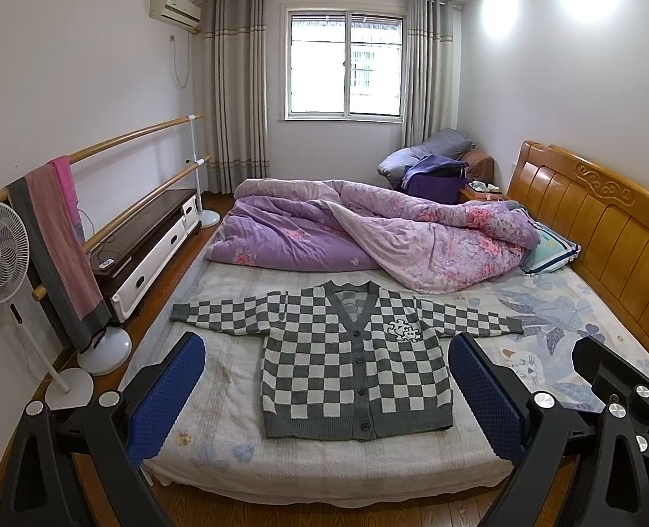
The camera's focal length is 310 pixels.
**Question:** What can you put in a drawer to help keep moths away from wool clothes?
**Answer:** Cedar blocks or lavender sachets

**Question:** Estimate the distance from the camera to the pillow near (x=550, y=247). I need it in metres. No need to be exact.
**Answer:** 1.3 meters

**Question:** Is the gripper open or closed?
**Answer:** The gripper is open, with its two jaws wide apart.

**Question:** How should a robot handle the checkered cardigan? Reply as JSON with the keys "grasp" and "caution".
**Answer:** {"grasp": "pinch the fabric gently at the shoulders or hem", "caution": "avoid pulling on the buttons or stretching the knit"}

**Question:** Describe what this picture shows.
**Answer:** A bedroom with a cardigan laid flat on a bed beside a rumpled floral quilt, with two gripper jaws in the foreground.

